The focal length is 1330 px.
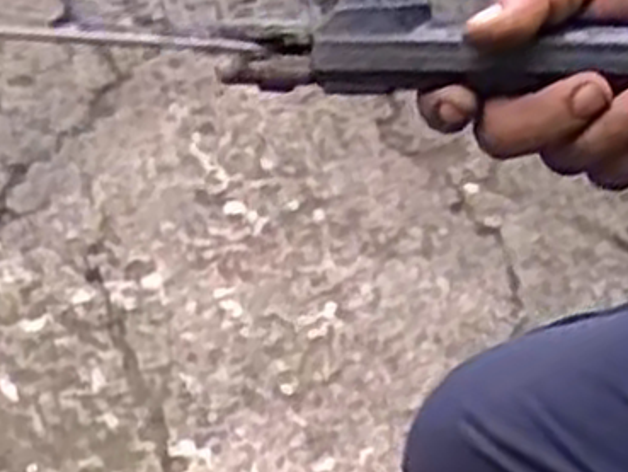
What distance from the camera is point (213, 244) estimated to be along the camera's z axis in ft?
2.999

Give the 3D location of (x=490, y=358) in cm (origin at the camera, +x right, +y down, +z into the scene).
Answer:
(9.1, 6.3, 68.5)

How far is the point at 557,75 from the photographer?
49.0 cm

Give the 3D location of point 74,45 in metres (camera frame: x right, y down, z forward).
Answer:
(-0.191, -0.153, 1.081)

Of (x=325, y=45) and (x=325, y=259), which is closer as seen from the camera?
(x=325, y=45)

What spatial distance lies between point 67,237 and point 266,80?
0.405 m

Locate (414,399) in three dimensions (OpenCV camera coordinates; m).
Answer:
(0.064, 0.103, 0.844)

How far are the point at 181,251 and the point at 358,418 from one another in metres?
0.176

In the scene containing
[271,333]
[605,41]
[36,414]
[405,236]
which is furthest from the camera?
[405,236]

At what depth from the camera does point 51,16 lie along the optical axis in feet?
3.727

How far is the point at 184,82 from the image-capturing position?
105.7cm

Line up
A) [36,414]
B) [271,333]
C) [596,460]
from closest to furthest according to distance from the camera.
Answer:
1. [596,460]
2. [36,414]
3. [271,333]

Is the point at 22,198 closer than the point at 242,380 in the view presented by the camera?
No

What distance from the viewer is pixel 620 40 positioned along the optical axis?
0.485 meters

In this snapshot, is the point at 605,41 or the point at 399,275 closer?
the point at 605,41

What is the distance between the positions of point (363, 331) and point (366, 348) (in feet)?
0.057

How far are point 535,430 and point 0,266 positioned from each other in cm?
39.4

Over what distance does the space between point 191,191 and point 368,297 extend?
0.154m

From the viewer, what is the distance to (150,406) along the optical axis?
79.5cm

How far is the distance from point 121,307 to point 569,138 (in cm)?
43.0

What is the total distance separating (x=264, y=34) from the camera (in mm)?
513

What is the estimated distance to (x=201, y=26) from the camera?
1.162m

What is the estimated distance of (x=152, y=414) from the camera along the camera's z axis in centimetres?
79.1
